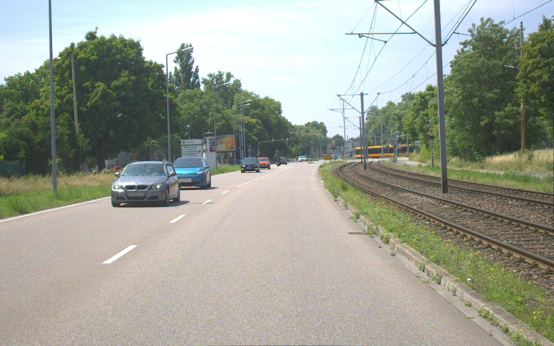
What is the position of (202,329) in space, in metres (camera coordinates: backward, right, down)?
(-8.56, -0.63, 1.38)

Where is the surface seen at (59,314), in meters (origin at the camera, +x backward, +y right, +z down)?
(-9.41, -2.05, 1.37)

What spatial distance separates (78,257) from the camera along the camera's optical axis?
14.7 metres

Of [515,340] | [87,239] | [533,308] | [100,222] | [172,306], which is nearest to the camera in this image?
[515,340]

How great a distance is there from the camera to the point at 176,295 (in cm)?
1066

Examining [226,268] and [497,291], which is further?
[226,268]

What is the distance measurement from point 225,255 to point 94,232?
496 cm

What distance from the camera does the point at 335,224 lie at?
71.6ft

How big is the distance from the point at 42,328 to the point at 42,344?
646 mm

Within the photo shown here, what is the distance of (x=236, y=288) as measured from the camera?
11.3 meters

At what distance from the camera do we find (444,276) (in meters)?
12.0

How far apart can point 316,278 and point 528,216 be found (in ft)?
37.8

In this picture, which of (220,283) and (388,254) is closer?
(220,283)

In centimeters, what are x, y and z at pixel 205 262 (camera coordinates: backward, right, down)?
(-1404, -99, 131)

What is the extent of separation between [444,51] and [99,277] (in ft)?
85.3

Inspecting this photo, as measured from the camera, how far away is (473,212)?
24671 mm

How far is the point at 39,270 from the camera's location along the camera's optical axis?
42.7 feet

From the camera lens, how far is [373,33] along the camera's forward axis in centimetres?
3614

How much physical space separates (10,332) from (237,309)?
2.31 meters

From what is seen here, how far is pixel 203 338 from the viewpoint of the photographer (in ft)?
27.0

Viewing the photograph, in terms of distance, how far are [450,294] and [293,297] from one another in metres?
1.74

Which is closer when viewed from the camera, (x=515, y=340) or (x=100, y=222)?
(x=515, y=340)

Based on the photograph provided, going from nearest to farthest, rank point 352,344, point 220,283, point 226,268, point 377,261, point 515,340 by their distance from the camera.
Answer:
point 515,340, point 352,344, point 220,283, point 226,268, point 377,261
